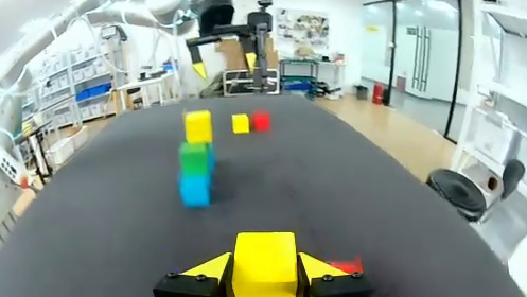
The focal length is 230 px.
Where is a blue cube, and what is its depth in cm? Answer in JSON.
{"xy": [194, 187], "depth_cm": 24.1}
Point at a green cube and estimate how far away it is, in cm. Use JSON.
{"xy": [194, 163], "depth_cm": 24.6}
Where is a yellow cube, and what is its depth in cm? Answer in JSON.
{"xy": [196, 121], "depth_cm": 25.3}
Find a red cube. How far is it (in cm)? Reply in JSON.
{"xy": [260, 118], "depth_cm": 45.2}
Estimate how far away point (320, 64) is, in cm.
418.1
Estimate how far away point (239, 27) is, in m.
0.380
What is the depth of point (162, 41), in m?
3.308
